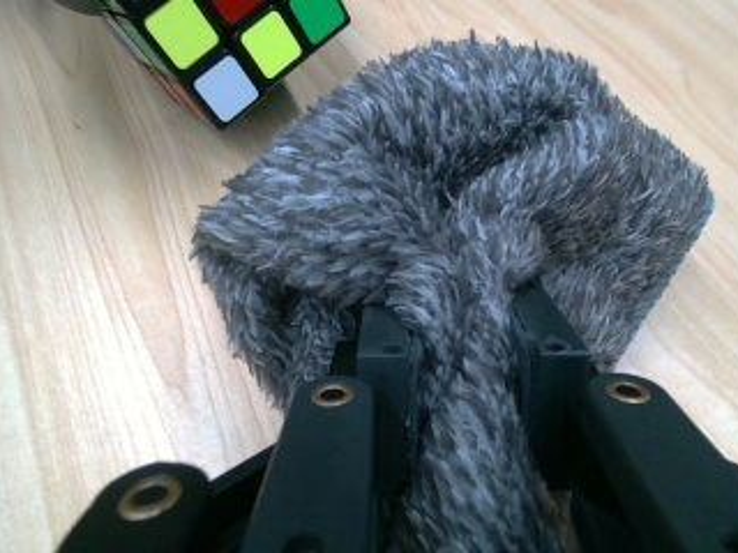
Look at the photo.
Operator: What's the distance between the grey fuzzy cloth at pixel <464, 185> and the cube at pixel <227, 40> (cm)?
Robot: 10 cm
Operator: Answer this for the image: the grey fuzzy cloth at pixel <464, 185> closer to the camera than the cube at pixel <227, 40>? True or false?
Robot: true
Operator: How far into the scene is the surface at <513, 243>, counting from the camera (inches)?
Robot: 4 in
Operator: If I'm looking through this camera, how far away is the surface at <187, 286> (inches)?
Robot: 6 in
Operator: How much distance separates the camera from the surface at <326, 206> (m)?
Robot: 0.09 m
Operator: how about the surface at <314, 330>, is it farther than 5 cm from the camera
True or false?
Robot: true
